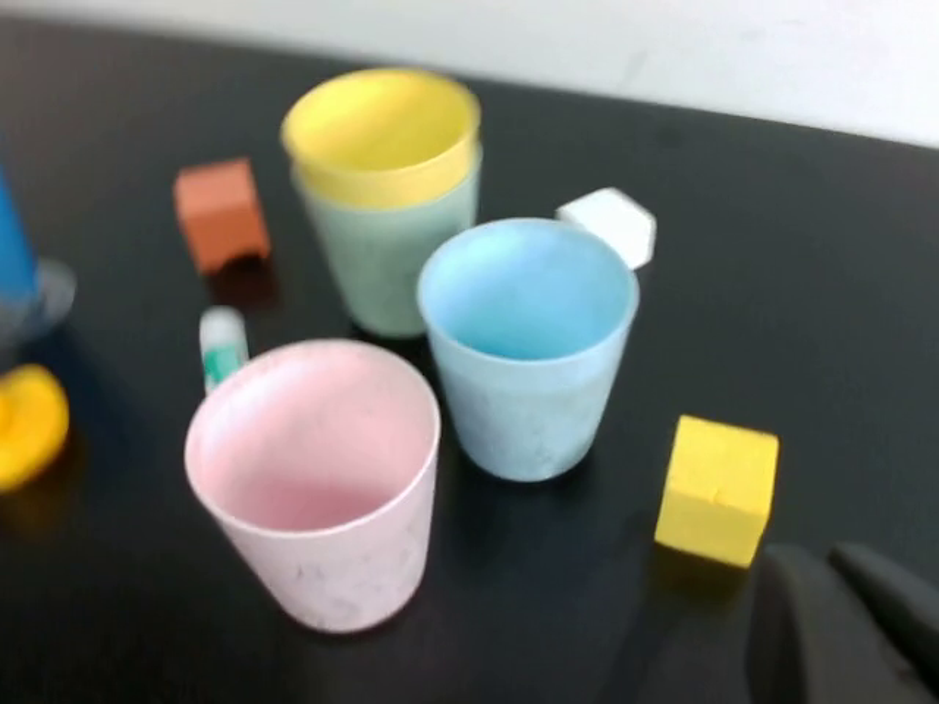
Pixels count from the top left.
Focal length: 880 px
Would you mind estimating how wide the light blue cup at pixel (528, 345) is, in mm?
75 millimeters wide.
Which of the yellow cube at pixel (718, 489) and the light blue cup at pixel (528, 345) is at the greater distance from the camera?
The light blue cup lies farther out.
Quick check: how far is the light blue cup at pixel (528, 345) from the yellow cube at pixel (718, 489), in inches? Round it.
Just about 4 inches.
